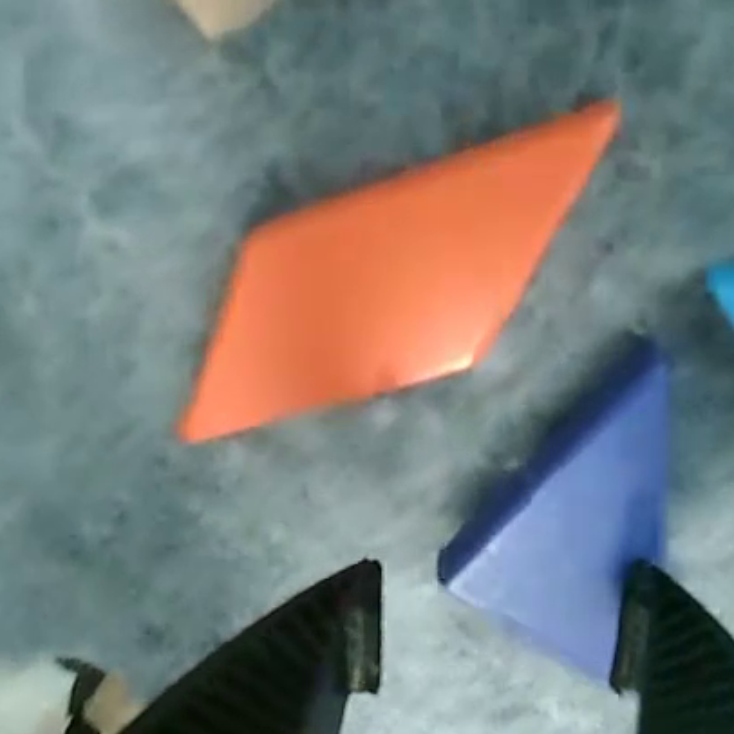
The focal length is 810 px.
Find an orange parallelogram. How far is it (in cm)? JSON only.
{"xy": [376, 290], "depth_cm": 10.3}
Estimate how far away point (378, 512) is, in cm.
13.2
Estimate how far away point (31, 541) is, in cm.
14.7
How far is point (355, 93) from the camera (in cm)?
10.1
